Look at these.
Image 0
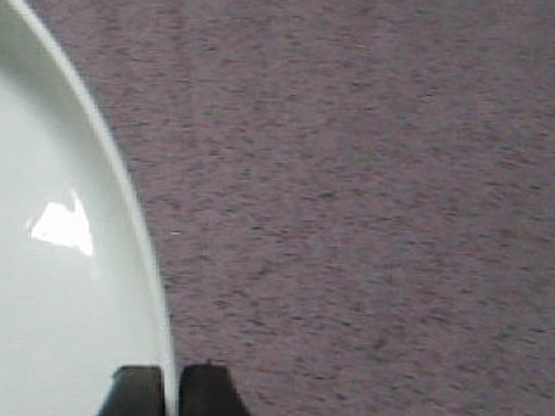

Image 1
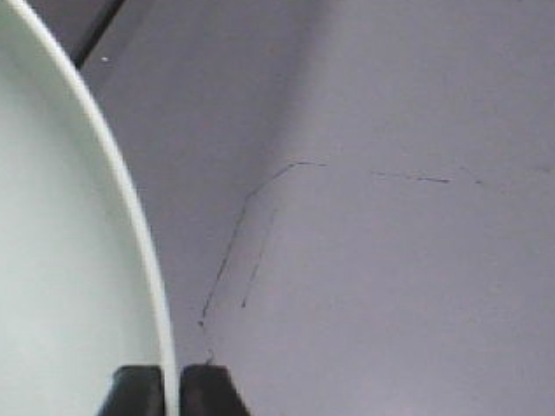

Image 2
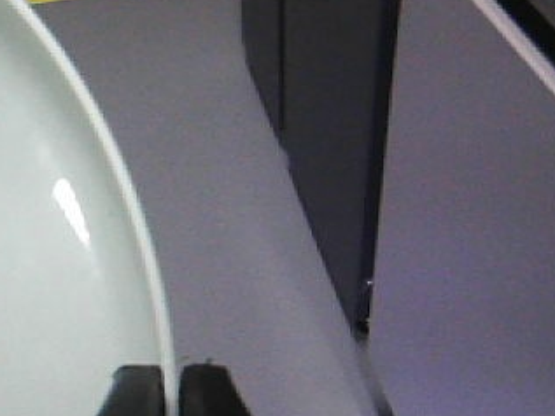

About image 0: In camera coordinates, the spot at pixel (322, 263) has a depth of 42.3cm.
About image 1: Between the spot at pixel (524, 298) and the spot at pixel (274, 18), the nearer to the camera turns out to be the spot at pixel (524, 298).
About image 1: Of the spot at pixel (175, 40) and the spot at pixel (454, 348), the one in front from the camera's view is the spot at pixel (454, 348).
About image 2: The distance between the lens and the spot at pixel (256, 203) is 167.6cm.
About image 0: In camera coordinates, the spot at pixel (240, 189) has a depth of 46.6cm.
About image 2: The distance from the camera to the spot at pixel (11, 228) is 14.9cm.
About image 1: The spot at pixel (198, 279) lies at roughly 152.5cm from the camera.
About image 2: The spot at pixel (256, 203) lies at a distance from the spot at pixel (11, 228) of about 152.8cm.
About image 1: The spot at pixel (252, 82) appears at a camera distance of 199.4cm.
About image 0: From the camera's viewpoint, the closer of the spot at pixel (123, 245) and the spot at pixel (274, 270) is the spot at pixel (123, 245).
